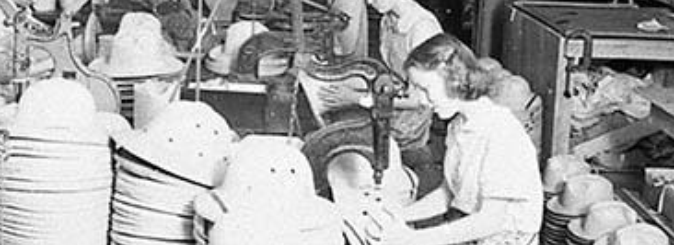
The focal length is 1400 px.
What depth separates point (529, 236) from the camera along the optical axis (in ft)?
11.3

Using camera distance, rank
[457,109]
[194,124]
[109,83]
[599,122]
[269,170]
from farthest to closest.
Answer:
[599,122] > [109,83] > [457,109] > [194,124] > [269,170]

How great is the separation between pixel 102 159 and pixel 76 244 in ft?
0.56

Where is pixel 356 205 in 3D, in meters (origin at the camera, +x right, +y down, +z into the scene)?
(0.04, 0.19, 3.15)

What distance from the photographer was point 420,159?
14.6 feet

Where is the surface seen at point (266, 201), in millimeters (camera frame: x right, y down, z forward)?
(-111, 124, 2185)

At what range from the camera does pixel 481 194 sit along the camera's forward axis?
3.37m

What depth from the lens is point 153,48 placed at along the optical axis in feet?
14.8

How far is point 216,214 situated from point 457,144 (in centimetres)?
118

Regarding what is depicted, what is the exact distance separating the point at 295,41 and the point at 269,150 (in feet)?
7.85

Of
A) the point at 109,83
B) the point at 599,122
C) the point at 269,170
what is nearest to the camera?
the point at 269,170

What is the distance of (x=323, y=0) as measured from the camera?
24.8 ft

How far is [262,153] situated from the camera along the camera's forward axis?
232 cm

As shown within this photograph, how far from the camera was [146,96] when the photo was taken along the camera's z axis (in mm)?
3430

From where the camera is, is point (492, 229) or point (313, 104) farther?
point (313, 104)

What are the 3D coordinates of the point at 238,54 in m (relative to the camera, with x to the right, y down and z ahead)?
(-0.35, -0.24, 4.90)

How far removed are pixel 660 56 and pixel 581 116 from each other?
1.85 ft

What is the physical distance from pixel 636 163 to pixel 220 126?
4.28 meters

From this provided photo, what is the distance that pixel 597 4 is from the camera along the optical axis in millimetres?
8254

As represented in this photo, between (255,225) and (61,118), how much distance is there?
60 centimetres

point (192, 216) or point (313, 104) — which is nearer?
point (192, 216)

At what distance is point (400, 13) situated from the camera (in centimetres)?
537

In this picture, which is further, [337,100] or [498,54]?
[498,54]
